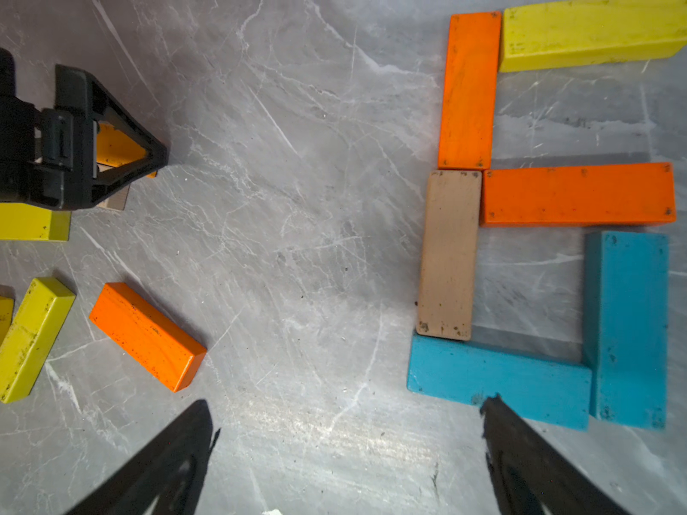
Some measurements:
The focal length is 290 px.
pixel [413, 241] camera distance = 184 millimeters
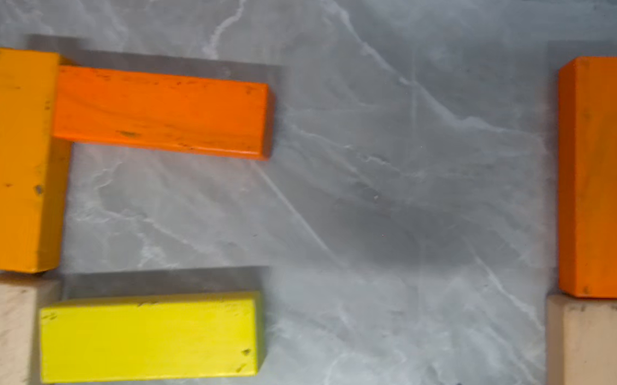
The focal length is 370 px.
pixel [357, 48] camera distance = 169 millimeters
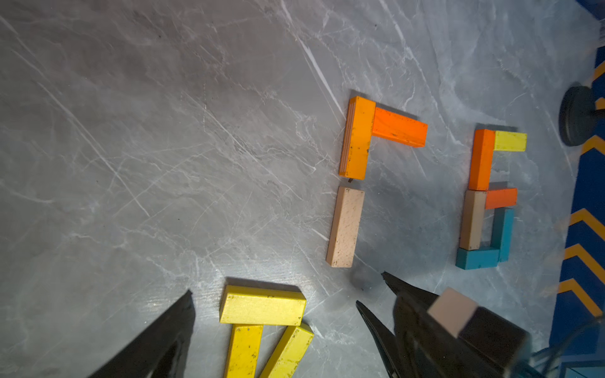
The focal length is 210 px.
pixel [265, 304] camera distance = 222 millimeters
